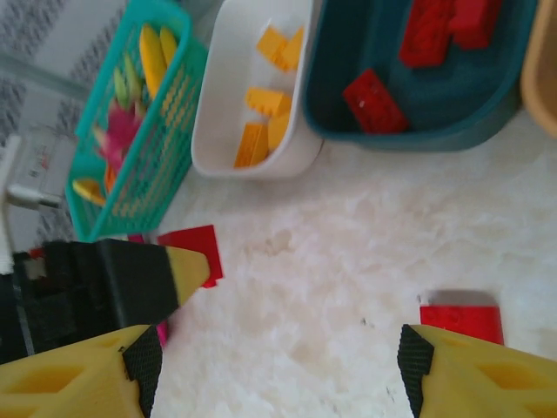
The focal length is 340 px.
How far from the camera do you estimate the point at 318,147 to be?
0.350 metres

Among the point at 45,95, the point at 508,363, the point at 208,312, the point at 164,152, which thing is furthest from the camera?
the point at 45,95

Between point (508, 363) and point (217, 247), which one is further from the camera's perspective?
point (217, 247)

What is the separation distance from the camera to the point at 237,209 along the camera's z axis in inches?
17.21

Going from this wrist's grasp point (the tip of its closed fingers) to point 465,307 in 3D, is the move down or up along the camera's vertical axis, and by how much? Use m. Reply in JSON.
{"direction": "down", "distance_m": 0.029}

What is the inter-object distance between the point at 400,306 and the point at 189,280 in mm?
171

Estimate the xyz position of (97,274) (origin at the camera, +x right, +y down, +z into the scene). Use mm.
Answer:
(-94, 32, 178)

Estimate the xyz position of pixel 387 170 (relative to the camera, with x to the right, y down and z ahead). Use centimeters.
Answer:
(9.8, -3.8, 30.6)

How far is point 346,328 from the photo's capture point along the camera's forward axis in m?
0.305

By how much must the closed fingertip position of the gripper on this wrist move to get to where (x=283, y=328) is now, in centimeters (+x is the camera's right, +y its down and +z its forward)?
(0.4, 8.4, 25.9)

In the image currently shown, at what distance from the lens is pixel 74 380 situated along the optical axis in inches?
2.47

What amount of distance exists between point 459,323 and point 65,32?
78.0cm

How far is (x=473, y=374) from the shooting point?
0.210ft

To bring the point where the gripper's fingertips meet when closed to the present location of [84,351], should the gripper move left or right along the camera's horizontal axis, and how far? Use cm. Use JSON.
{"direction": "left", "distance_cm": 4.3}

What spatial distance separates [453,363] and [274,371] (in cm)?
31.4

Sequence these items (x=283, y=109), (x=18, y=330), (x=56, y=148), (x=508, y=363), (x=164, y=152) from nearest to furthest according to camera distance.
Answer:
(x=508, y=363) < (x=18, y=330) < (x=56, y=148) < (x=283, y=109) < (x=164, y=152)

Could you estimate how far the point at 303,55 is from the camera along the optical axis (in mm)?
309

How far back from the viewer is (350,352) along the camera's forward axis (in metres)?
0.298

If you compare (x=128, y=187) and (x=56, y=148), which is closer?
(x=56, y=148)

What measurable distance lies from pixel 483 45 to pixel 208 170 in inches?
11.09

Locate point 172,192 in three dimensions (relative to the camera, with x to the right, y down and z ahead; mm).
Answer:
(-166, -31, 537)

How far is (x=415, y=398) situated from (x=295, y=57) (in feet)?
1.165

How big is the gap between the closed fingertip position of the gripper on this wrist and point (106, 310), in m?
0.124

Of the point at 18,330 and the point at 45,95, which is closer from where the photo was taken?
the point at 18,330

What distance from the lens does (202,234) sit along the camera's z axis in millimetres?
234

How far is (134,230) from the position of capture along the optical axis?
1.727 ft

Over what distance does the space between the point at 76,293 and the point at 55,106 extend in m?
0.769
